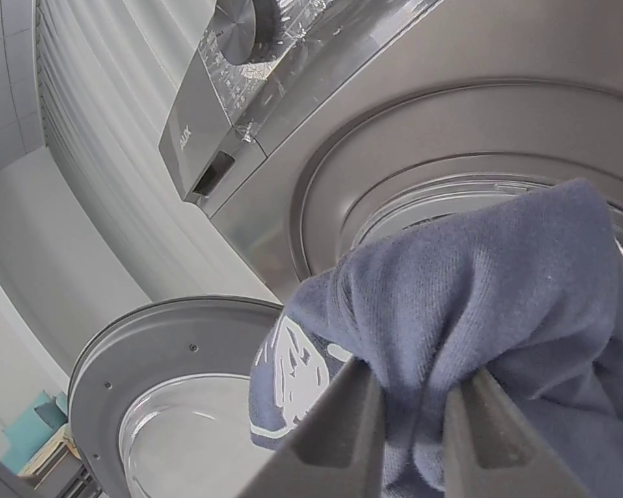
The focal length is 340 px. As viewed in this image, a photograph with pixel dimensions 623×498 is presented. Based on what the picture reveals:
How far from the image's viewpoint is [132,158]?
191.0 cm

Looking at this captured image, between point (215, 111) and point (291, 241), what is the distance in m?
0.151

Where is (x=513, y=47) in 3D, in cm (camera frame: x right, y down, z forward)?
(9.4, -9.4, 12.1)

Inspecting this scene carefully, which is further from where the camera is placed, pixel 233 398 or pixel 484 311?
pixel 233 398

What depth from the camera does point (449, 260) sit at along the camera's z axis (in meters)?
0.077

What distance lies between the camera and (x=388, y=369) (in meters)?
0.078

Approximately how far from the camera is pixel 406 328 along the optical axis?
0.251ft

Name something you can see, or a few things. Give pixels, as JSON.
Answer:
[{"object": "cloth", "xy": [510, 325]}]

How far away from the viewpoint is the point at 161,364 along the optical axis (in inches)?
15.60

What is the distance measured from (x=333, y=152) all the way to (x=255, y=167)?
9.0cm

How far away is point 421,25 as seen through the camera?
0.461ft

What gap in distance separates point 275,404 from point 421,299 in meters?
0.071

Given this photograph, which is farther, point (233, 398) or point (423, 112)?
point (233, 398)

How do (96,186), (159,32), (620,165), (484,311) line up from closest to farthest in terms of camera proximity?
1. (484,311)
2. (620,165)
3. (159,32)
4. (96,186)

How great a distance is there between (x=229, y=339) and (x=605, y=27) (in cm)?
42.2

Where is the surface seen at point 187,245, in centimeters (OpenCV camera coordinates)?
(-75.7, -0.4, 211.6)

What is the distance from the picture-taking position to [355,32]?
16.5cm

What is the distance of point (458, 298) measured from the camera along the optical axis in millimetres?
74
